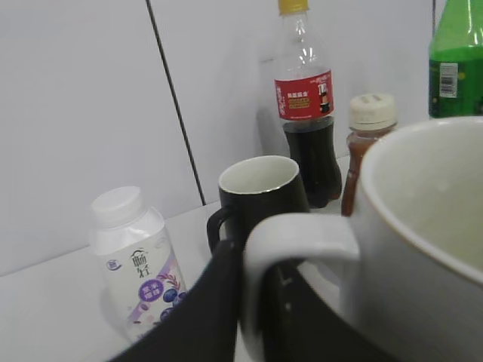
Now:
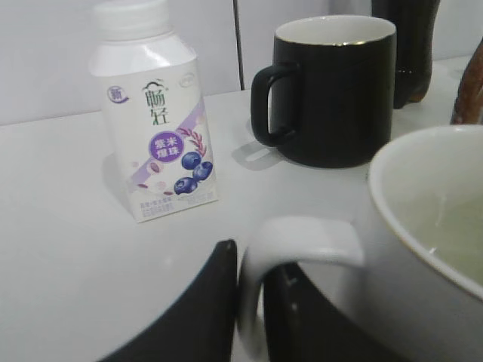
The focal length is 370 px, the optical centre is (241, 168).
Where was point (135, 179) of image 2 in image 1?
[131, 319]
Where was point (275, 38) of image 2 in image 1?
[219, 188]
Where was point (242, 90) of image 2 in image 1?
[203, 205]
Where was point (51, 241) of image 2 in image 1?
out of view
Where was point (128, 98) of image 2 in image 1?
[121, 265]
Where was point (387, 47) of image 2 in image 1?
[295, 186]
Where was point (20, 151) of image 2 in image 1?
[27, 298]
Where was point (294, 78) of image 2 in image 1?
[236, 216]
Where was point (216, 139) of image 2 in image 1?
[187, 259]
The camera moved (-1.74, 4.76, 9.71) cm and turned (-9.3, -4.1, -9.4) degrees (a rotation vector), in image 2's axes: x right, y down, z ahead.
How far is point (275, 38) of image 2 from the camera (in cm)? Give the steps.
In image 1: (219, 188)
Lens distortion: small
With the camera's turn undone = (219, 188) rotated by (9.3, 4.1, 9.4) degrees = (247, 126)
Disparity in y = 126 - 38 = 88 px
Pixels from centre = 126 - 168 = -42 px
Depth = (focal length * move down - pixels from centre * move ahead) / disparity = (370 * 4.76 - (-42) * 9.71) / 88 = (1761.2 - (-407.82)) / 88 = 2169.02 / 88 = 24.6 cm
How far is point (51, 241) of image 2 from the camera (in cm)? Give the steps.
In image 1: out of view, so can't triangulate
Depth ~ 21.9 cm
